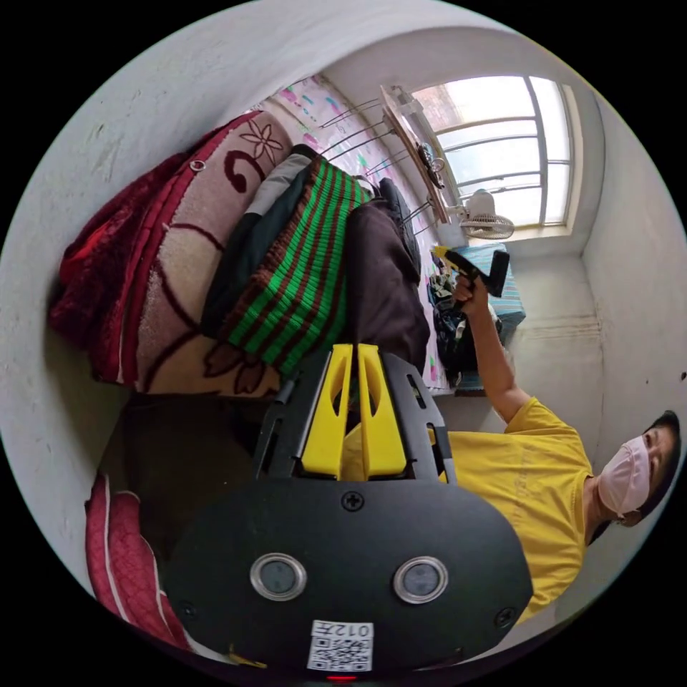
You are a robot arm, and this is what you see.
**Which of the spot at <319, 272> and the spot at <288, 293> is at the greater distance from the camera? Reply in plain English.**
The spot at <319, 272> is the farther one.

**Which of the spot at <251, 190> and the spot at <516, 310> is at the greater distance from the camera? Reply in plain English.**
The spot at <516, 310> is the farther one.

**Which of the spot at <515, 315> and the spot at <309, 258> is at the greater distance from the camera? Reply in plain English.**
The spot at <515, 315> is the farther one.

**Estimate how far from the lens the spot at <465, 250> is. (Unit: millimeters) Reply in plain English.**
Depth: 2930 millimetres.

